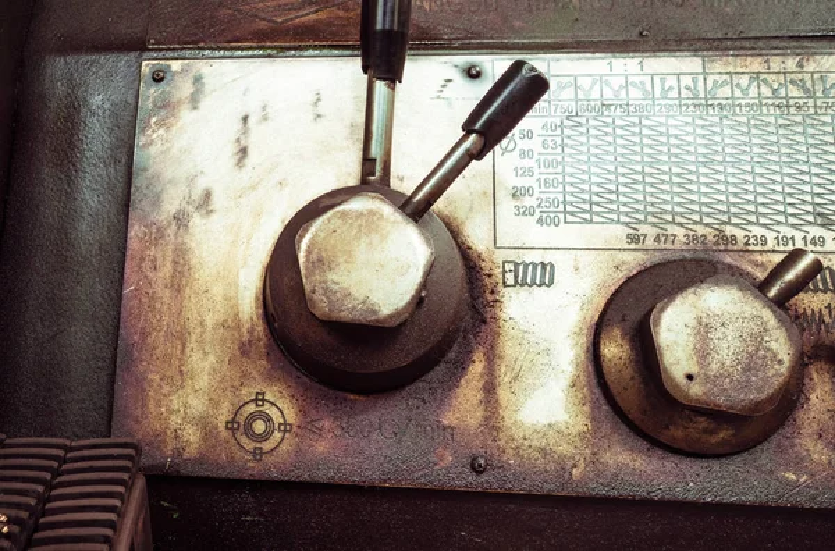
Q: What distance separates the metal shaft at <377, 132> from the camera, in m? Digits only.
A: 0.585
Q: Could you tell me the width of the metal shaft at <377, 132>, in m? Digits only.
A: 0.014
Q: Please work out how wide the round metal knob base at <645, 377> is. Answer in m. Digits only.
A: 0.094
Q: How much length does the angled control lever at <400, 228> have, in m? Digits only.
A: 0.147
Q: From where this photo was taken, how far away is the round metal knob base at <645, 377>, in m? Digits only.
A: 0.565
